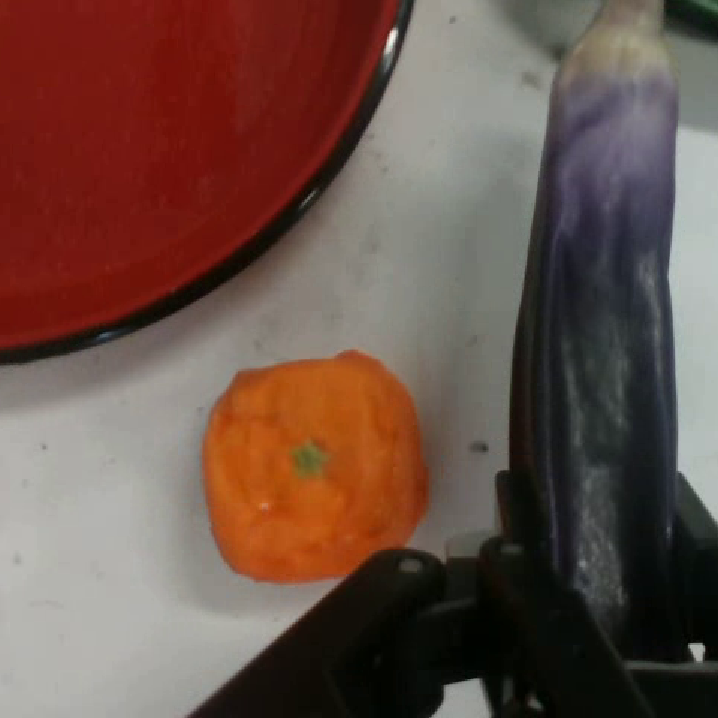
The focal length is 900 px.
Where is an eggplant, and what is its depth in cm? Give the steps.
Location: (593, 365)
Endpoints: (516, 330), (672, 329)
Apparent size = √((672 − 516)² + (330 − 329)²) = 156 px
Actual size ≈ 2.9 cm
Distance = focal length × actual size / apparent size = 900 × 2.9 / 156 = 16.7 cm
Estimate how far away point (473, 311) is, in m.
0.260
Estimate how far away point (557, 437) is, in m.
0.158
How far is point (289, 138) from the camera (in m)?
0.250
